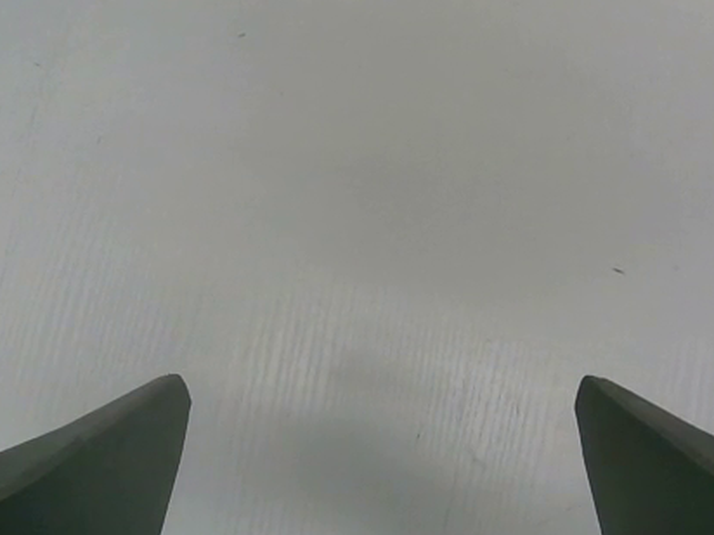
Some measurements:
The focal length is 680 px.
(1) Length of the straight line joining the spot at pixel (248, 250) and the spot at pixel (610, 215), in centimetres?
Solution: 17.2 centimetres
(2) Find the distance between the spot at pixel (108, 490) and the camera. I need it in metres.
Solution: 0.110 metres
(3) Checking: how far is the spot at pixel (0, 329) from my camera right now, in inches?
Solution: 12.3 inches
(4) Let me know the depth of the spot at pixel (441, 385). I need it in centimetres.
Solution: 30.6 centimetres
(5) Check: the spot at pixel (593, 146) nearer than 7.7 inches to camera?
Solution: nope
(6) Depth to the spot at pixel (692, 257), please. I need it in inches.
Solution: 12.4 inches
